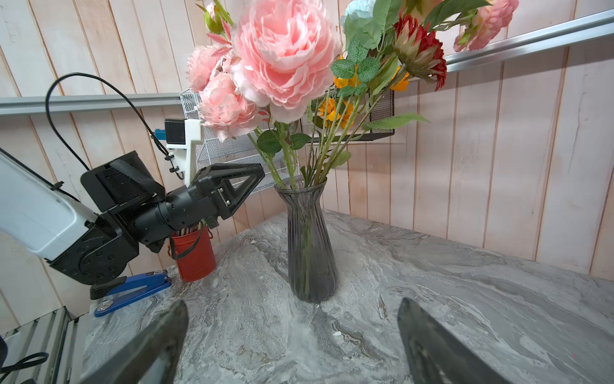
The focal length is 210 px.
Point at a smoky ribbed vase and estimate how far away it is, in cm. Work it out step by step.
Location: (312, 268)
Edge pixels: (300, 187), (315, 302)
Apparent span = √((315 − 300)² + (302 − 187)²) = 116 px
Real span ≈ 20.6 cm
Depth = focal length × real span ÷ apparent span = 210 × 20.6 ÷ 116 = 37.3 cm
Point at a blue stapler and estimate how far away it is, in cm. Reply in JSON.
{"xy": [152, 282], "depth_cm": 51.3}
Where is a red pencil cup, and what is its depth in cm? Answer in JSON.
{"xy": [197, 264], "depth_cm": 53.4}
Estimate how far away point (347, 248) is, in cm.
56.5
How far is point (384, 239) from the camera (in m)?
0.575
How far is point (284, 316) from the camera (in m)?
0.393
